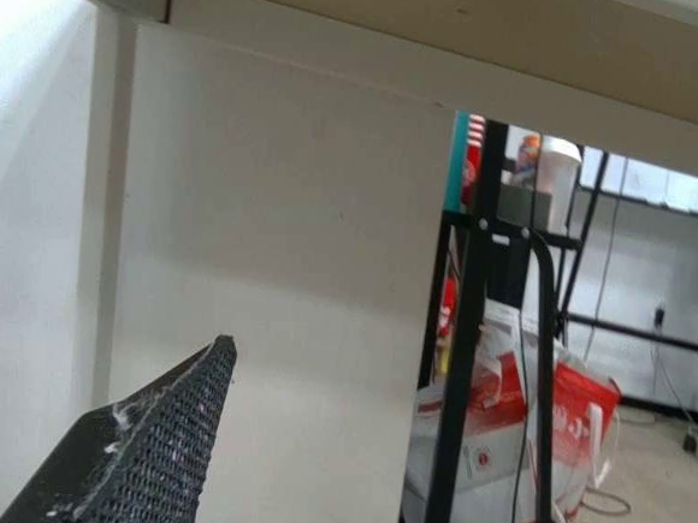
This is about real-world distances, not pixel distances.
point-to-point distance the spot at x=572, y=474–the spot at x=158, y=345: 0.799 metres
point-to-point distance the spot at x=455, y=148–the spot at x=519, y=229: 0.143 metres
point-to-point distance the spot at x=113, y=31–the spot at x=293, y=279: 0.308 metres
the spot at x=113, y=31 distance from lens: 0.724 metres
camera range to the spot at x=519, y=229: 0.921 metres
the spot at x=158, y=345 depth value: 0.826 metres
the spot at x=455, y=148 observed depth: 0.946 metres
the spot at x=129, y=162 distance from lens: 0.811 metres
